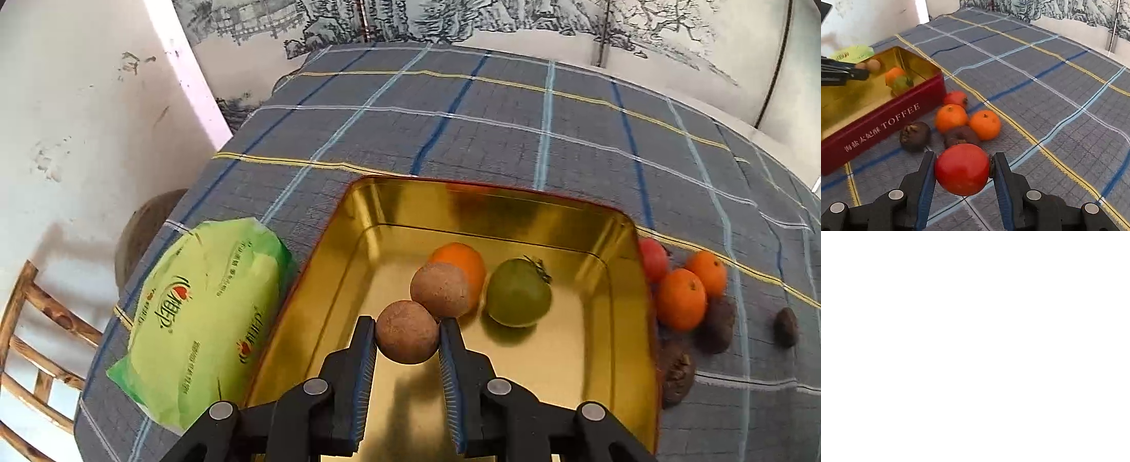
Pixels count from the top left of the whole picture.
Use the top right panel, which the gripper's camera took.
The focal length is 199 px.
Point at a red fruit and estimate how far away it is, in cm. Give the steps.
Position in the image: (956, 99)
Edge pixels: (945, 96), (967, 100)
Apparent size = sqrt((967 - 945)**2 + (100 - 96)**2) = 22 px
True size ~ 3.1 cm
Distance from the camera = focal length * true size / apparent size = 199 * 3.1 / 22 = 28.0 cm
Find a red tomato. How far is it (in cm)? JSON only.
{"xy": [962, 169], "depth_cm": 10.5}
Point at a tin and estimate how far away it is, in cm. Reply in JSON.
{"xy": [885, 125], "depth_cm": 25.2}
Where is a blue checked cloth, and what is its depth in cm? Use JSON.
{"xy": [1076, 112], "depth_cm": 26.2}
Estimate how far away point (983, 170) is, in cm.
10.8
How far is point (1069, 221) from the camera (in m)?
0.064
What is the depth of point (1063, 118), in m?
0.256
